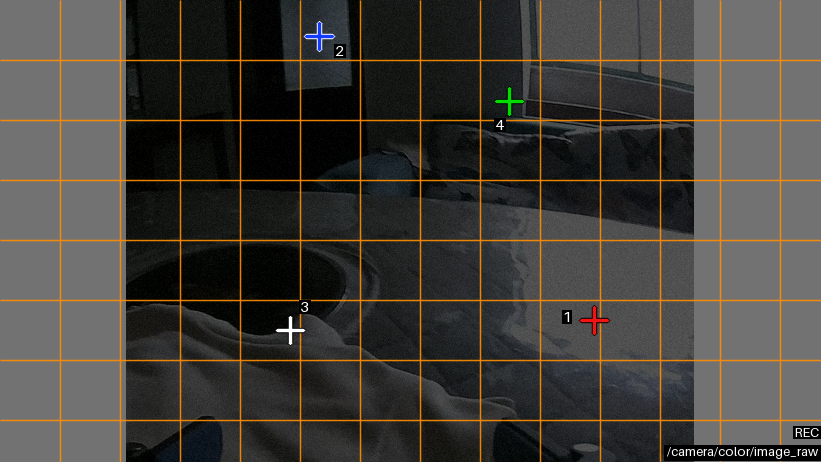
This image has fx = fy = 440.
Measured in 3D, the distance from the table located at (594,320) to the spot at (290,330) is 224 mm.
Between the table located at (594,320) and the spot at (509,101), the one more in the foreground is the table located at (594,320).
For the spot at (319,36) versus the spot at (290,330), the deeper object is the spot at (319,36).
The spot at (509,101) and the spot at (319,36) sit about 1305 mm from each other.
